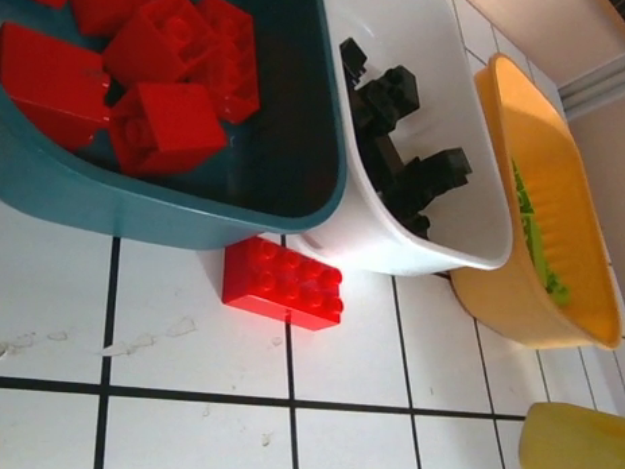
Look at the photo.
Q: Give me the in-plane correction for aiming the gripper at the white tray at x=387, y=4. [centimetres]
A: Right by 10.6 cm; up by 4.8 cm.
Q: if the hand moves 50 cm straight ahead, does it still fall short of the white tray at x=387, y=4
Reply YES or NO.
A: NO.
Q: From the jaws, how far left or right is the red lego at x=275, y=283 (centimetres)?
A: Right by 1.1 cm.
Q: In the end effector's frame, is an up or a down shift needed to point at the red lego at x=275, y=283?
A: Down.
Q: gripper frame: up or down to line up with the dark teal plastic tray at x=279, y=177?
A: Down.
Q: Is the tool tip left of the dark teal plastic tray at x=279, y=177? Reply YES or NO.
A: YES.
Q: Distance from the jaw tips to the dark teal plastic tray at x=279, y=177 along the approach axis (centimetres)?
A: ~18.1 cm.
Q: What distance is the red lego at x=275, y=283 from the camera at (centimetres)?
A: ~25.2 cm.
